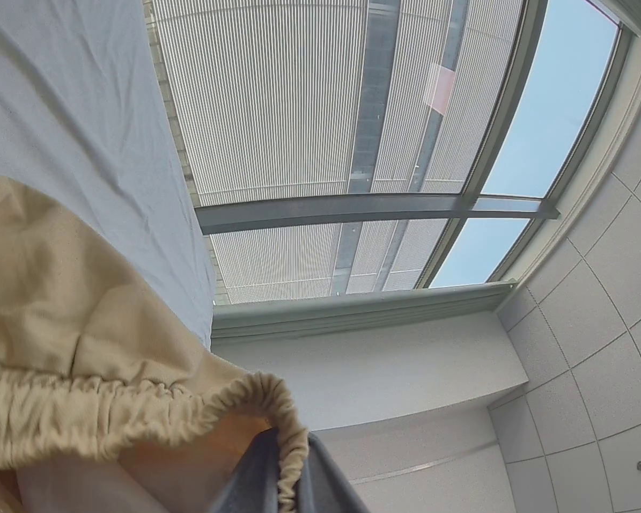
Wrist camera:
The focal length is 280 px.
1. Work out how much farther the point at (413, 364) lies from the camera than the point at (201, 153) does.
Something like 0.96 m.
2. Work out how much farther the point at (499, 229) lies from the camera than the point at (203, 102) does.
Something like 1.09 m.
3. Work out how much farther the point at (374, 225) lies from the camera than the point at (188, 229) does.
Something like 0.59 m.
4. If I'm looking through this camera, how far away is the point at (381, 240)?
Depth: 1.84 m.
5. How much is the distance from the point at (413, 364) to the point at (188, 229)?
approx 2.02 m
